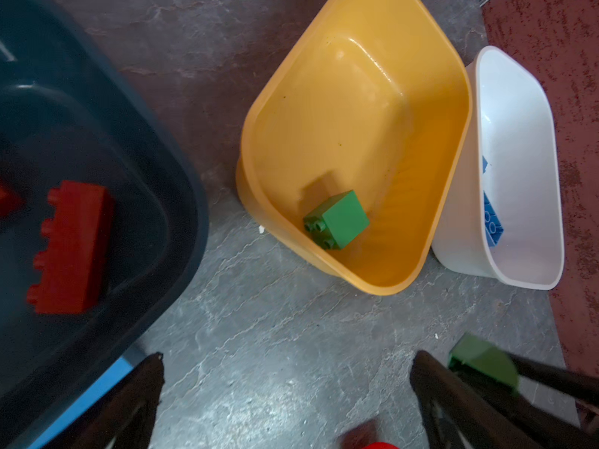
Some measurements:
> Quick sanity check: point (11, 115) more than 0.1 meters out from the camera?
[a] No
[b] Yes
[b]
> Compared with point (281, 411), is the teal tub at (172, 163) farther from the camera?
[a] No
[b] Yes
[a]
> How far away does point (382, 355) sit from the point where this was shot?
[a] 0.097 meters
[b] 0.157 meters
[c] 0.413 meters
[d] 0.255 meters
[d]
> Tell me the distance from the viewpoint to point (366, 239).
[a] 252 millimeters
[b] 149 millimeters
[a]
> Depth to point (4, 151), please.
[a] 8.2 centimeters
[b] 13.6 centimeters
[b]
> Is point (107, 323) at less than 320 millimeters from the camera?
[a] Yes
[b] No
[a]
